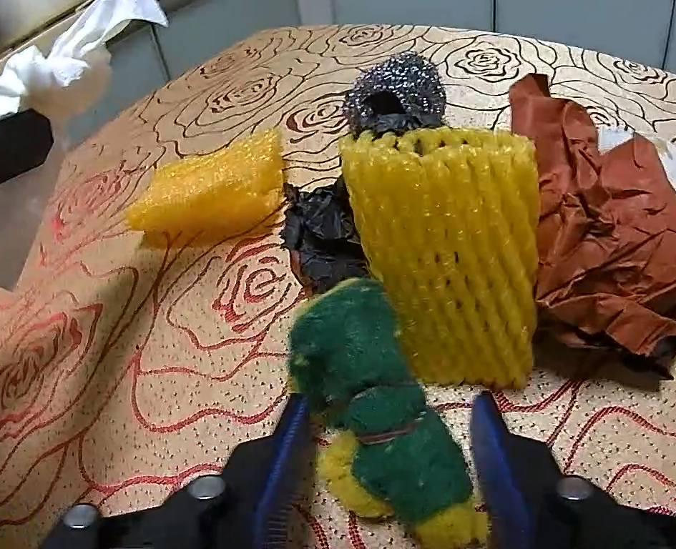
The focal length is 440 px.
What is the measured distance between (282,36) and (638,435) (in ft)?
1.608

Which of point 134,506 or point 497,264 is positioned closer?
point 497,264

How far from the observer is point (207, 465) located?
0.128m

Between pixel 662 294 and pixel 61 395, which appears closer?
pixel 662 294

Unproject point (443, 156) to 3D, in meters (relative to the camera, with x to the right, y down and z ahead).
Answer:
(0.022, -0.026, 0.091)

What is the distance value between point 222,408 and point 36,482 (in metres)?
0.089

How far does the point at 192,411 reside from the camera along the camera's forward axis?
0.143 metres

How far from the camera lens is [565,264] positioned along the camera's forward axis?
9.6 cm

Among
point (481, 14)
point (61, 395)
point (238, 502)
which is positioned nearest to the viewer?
point (238, 502)

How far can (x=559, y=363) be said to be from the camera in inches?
5.10

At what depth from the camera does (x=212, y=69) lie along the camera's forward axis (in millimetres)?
405

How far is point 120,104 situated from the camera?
1.837ft

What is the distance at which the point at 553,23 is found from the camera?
690 mm

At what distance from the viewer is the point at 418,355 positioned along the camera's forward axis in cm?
12.3

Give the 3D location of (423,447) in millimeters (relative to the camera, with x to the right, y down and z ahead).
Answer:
(18, 38, 91)

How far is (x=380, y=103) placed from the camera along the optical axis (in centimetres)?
20.4

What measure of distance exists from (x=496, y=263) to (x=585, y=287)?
26 mm

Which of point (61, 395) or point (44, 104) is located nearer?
point (44, 104)

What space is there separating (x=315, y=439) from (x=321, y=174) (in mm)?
142

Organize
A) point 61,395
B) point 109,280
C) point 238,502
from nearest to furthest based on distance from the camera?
point 238,502 < point 61,395 < point 109,280

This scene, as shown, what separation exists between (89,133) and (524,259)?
615mm

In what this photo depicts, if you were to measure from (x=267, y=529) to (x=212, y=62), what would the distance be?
464mm

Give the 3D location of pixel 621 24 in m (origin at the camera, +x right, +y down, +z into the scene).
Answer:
(0.526, -0.499, 0.618)
